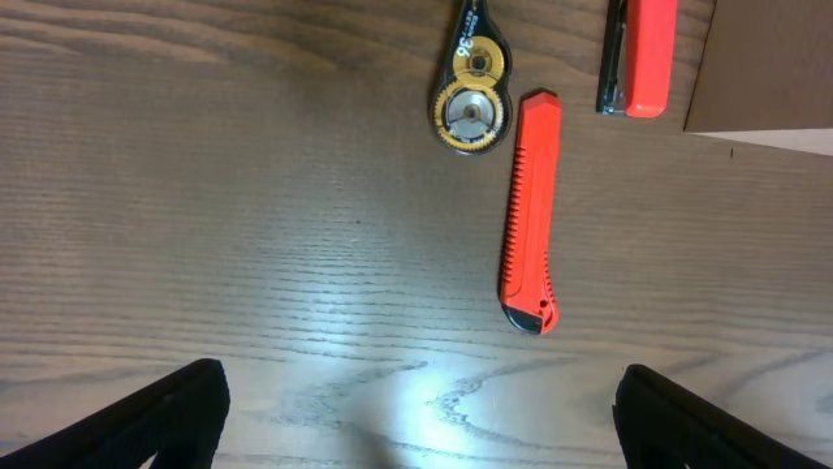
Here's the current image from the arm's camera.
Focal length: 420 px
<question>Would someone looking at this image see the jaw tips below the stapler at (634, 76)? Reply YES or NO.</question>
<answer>YES</answer>
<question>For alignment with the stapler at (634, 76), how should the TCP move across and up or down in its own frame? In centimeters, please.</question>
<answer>11.3 right and 5.0 up</answer>
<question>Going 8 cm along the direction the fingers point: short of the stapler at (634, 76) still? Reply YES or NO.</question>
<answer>YES</answer>
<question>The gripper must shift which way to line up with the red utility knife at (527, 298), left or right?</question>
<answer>right</answer>
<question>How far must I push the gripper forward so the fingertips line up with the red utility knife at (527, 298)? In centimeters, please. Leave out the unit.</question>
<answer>15.0</answer>
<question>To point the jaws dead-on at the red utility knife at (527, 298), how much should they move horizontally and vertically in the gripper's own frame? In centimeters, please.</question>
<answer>6.8 right and 8.0 down</answer>
